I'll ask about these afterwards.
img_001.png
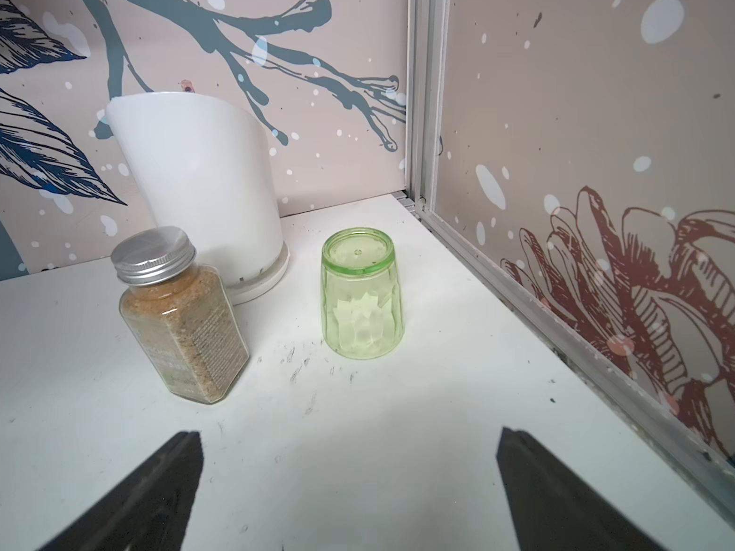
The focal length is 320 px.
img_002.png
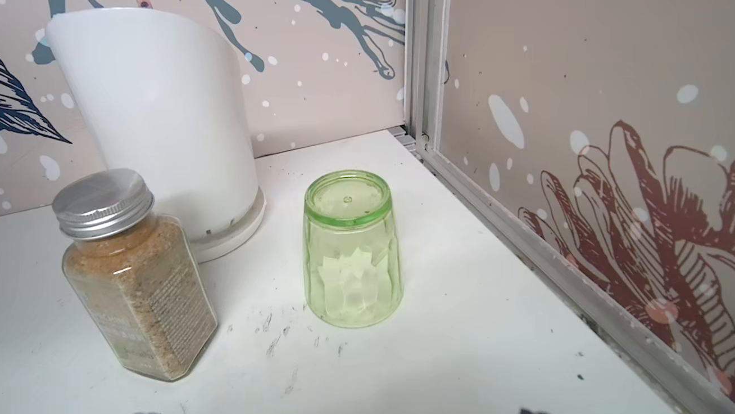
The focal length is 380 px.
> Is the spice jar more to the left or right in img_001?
left
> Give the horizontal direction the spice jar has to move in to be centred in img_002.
right
